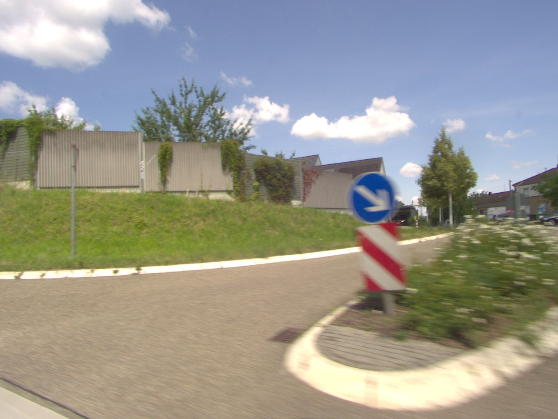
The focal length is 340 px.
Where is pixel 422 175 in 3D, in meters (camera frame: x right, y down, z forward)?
(12.45, -2.82, 28.96)

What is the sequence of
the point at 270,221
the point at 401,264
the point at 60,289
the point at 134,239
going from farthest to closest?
1. the point at 270,221
2. the point at 134,239
3. the point at 60,289
4. the point at 401,264

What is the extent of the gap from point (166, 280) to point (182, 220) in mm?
8418

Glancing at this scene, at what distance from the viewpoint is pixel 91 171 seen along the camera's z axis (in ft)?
61.6

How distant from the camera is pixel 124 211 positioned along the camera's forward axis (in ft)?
52.1

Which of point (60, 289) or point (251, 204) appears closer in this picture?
point (60, 289)

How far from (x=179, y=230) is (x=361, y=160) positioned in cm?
3425

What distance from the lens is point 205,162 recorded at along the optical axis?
19787mm

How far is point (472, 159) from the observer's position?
27.2 m

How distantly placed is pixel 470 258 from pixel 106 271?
26.6 feet

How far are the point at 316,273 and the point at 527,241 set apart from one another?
4.57 metres

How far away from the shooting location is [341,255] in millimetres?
11834

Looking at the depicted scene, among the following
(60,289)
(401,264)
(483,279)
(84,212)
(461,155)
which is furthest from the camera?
(461,155)

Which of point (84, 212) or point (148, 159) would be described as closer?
point (84, 212)

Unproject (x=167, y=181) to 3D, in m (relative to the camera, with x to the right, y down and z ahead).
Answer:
(-6.11, -1.49, 19.43)

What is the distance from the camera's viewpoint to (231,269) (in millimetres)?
9346

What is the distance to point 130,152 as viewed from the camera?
1922 cm

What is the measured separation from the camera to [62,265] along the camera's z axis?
8.72m

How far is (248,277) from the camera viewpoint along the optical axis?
26.5 feet

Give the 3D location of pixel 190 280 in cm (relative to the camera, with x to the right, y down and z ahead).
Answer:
(-199, 153, 786)

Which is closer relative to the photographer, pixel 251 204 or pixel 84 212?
pixel 84 212

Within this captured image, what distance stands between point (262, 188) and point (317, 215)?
12.4 feet

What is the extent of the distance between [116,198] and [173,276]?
1008cm
